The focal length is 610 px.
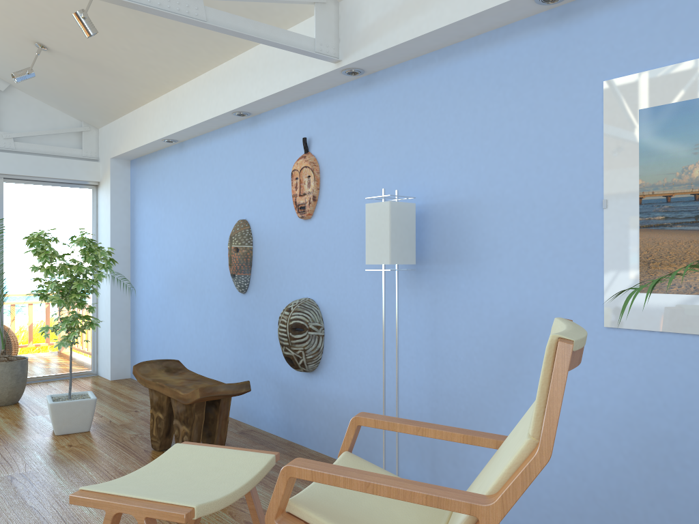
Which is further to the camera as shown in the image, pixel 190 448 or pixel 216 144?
pixel 216 144

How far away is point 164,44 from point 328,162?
158 centimetres

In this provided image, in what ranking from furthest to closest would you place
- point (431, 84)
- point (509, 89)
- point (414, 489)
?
point (431, 84) → point (509, 89) → point (414, 489)

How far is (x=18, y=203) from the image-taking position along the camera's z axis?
5.85 meters

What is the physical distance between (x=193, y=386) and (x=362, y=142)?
170 cm

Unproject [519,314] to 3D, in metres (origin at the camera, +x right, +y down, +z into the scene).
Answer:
(0.73, 0.22, 2.60)

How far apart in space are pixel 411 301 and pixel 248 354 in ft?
5.53

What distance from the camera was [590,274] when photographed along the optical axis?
2359 mm

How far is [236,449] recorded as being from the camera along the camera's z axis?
2.37 metres

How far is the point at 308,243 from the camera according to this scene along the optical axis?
3.79 m

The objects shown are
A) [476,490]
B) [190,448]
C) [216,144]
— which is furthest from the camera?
[216,144]

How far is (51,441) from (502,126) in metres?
3.41

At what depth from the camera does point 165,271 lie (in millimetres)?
5456

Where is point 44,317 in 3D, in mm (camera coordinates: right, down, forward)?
(-3024, 551, 5992)

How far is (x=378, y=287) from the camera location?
10.8ft

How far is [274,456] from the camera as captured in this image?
2306mm

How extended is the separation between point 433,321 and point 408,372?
322mm

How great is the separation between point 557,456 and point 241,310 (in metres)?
2.58

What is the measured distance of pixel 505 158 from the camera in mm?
2659

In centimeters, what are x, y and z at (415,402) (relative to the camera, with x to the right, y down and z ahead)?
(34, 71, 308)

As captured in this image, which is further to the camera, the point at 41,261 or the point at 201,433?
the point at 41,261

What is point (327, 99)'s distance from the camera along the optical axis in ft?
11.9

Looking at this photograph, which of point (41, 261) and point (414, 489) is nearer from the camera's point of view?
point (414, 489)
